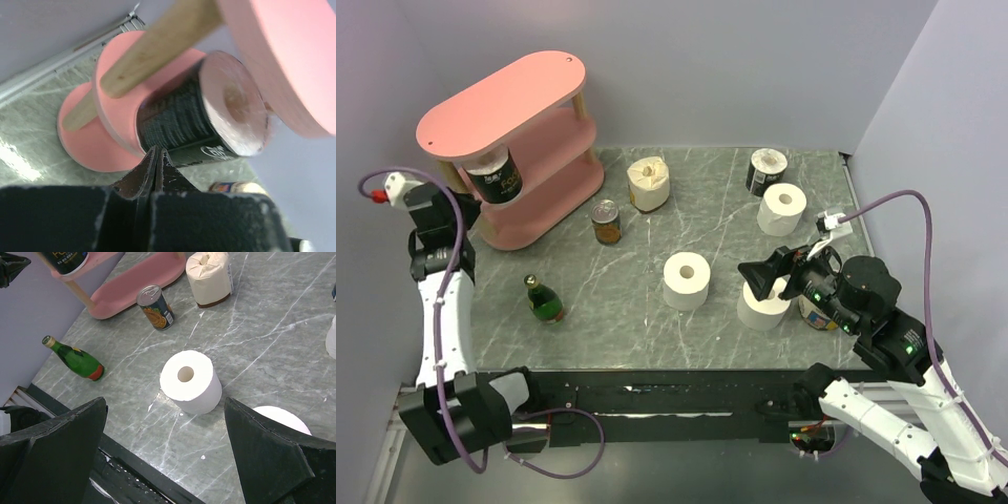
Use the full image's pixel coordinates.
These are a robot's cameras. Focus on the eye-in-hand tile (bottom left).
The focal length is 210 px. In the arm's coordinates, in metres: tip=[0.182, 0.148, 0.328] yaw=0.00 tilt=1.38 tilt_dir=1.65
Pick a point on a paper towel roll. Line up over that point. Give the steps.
Paper towel roll: at (189, 382)
Going straight down, the gripper lands at: (229, 455)
Offset right in the picture: about -0.047 m
Offset up in the picture: about 0.126 m
Picture right, in the arm's axes = (cos(yaw), sin(yaw)) = (cos(0.00), sin(0.00)) = (1.000, 0.000)
Picture up, in the arm's axes = (-sin(yaw), cos(yaw)) = (0.000, 1.000)
Move = offset right * picture right + offset up * picture up = -0.047 * (1.000, 0.000) + 0.126 * (0.000, 1.000) = (-0.047, 0.126) m
New position = tip + move = (0.182, 0.148) + (-0.047, 0.126) = (0.135, 0.274) m
Length of the move = sqrt((-0.047)^2 + 0.126^2) = 0.134 m
Lined up to begin with (within 0.02 m)? 0.134 >= 0.02, so no
